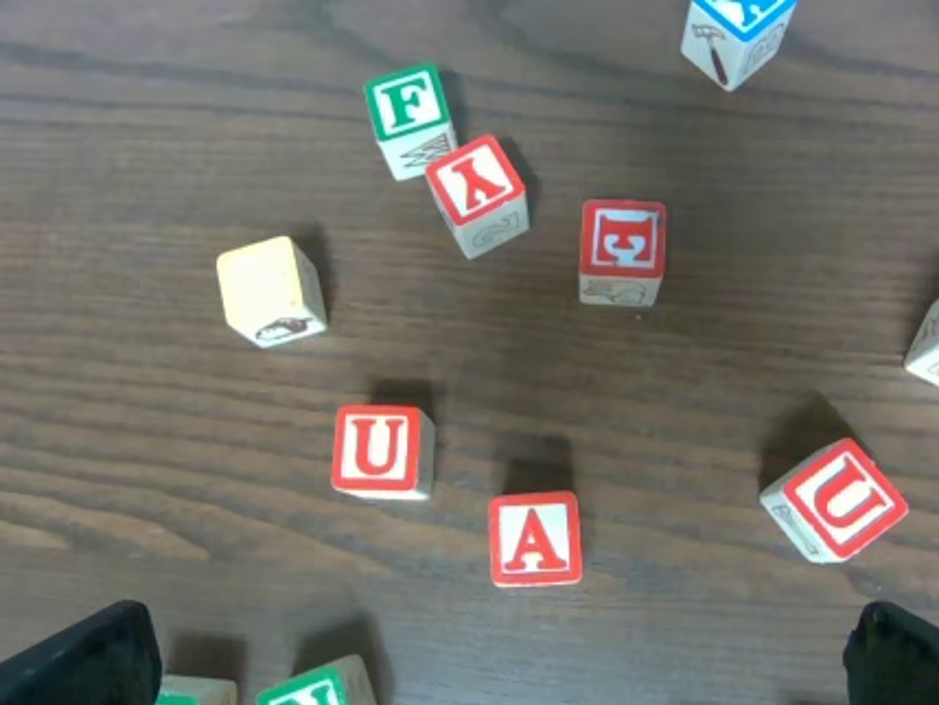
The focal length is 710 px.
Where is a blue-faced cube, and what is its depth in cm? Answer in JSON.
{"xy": [736, 44], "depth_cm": 27.7}
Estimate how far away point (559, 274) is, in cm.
29.1
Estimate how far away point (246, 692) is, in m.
0.266
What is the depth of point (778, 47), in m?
0.303
